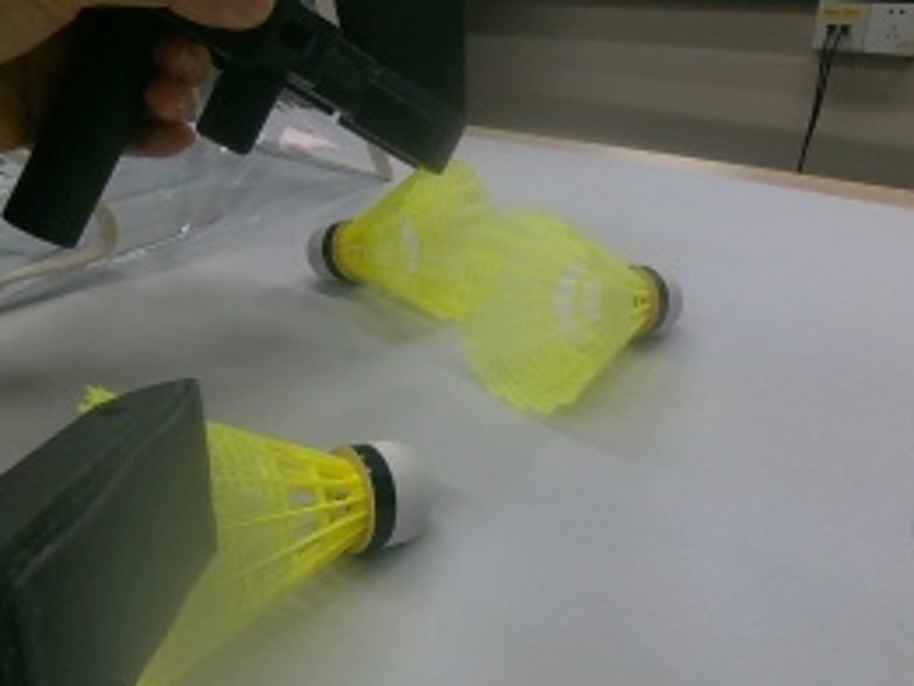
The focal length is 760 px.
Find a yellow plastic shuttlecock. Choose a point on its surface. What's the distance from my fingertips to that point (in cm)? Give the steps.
Where the fingertips would meet: pixel (556, 400), depth: about 11.2 cm
Yellow plastic shuttlecock: pixel (565, 302), depth: about 26.5 cm
Ahead = object depth - fingertip depth = 26.5 - 11.2 = 15.3 cm
Right of the fingertips: about 1.5 cm
Down from the fingertips: about -2.5 cm
Total distance = sqrt(ahead^2 + right^2 + down^2) = sqrt(15.3^2 + 1.5^2 + (-2.5)^2) = 15.6 cm
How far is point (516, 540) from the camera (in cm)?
19.7
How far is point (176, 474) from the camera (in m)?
0.08
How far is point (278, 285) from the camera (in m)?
0.34
